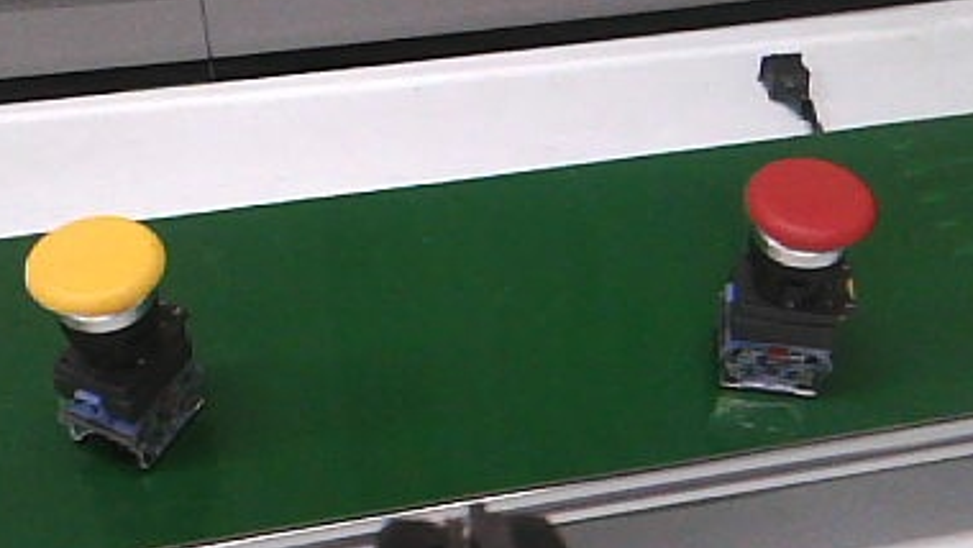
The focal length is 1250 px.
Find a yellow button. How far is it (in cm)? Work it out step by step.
Pixel: (101, 265)
Opposite edges: (26, 266), (165, 266)
Span in pixels = 165 − 26 = 139 px
Real span ≈ 3.7 cm
Distance from the camera = focal length × real span ÷ span in pixels = 1250 × 3.7 ÷ 139 = 33.3 cm
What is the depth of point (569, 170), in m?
0.496
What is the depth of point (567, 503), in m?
0.398
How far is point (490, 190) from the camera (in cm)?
48.8
